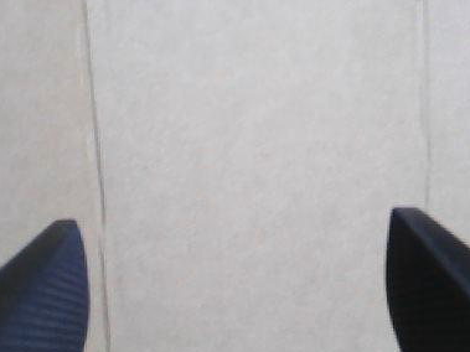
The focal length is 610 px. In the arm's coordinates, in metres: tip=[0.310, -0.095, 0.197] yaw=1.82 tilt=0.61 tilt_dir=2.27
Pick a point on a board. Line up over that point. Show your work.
Board: at (248, 16)
Going straight down, the gripper lands at: (47, 156)
Gap right in the image: about 0.092 m
Gap up in the image: about 0.051 m
Image right, in the arm's axes = (cos(yaw), sin(yaw)) = (cos(1.82), sin(1.82)) = (-0.247, 0.969)
Image up, in the arm's axes = (-sin(yaw), cos(yaw)) = (-0.969, -0.247)
Move = gap right * image right + gap up * image up = 0.092 * (-0.247, 0.969) + 0.051 * (-0.969, -0.247) = (-0.072, 0.077) m
Goal = tip + move = (0.310, -0.095) + (-0.072, 0.077) = (0.238, -0.018) m
Distance to move = sqrt((-0.072)^2 + 0.077^2) = 0.105 m
Lined up before moving (within 0.02 m)? 0.105 >= 0.02, so no
